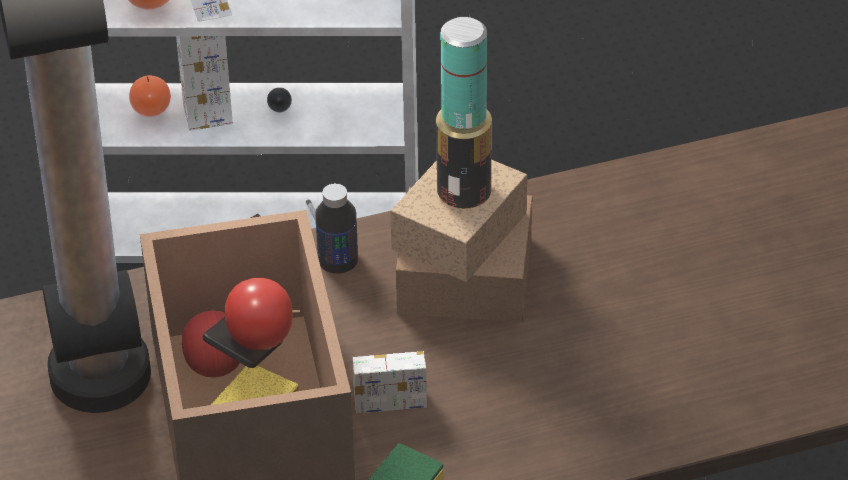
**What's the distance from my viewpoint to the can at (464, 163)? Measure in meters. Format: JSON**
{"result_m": 3.14}

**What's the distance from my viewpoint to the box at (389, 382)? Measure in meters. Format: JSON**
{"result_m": 3.12}

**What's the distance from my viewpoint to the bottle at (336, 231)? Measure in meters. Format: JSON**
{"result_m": 3.27}

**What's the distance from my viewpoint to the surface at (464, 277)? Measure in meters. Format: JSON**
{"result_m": 3.19}

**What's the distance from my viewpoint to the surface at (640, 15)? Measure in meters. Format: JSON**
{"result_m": 4.80}

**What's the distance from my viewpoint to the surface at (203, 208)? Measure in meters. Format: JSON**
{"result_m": 4.43}

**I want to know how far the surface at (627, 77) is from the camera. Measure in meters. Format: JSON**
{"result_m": 4.68}

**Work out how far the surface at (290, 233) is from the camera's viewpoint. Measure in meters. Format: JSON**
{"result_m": 3.16}

